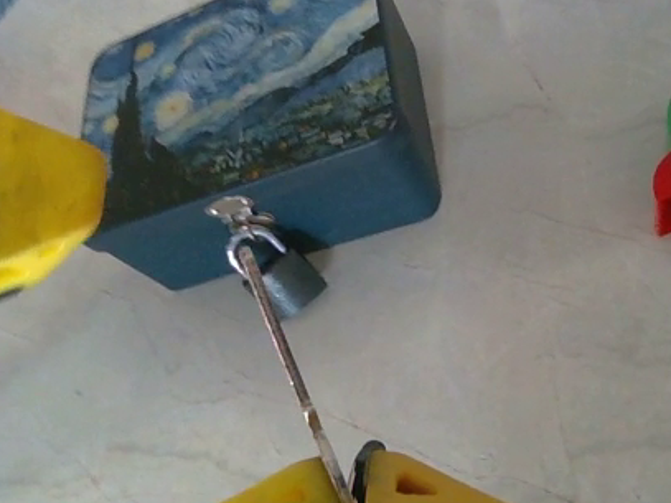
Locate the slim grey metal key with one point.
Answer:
(297, 368)

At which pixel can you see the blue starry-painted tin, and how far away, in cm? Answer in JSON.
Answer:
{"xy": [261, 103], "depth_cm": 29.7}

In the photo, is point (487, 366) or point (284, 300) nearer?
point (487, 366)

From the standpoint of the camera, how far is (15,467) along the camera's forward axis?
1.199 feet

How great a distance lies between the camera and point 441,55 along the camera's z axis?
1.199 feet

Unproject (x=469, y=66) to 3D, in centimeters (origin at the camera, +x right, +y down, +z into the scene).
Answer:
(7.3, -10.1, 35.3)

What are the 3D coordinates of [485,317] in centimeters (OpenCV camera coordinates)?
(6.7, 3.0, 28.9)

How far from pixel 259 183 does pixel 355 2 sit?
9.8cm

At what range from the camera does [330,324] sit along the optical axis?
1.053 feet

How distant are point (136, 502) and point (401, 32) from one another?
0.274 metres

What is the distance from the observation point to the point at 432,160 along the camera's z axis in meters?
0.324

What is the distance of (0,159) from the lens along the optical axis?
91 mm

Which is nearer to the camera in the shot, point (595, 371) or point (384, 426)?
point (595, 371)

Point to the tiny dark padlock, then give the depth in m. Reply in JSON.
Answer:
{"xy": [289, 281], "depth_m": 0.315}

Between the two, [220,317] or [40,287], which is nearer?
[220,317]

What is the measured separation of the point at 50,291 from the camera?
0.417 meters

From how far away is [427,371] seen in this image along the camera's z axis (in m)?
0.290

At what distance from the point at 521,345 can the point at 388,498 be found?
0.214 m

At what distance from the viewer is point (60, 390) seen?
377 mm

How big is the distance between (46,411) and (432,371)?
0.754 feet
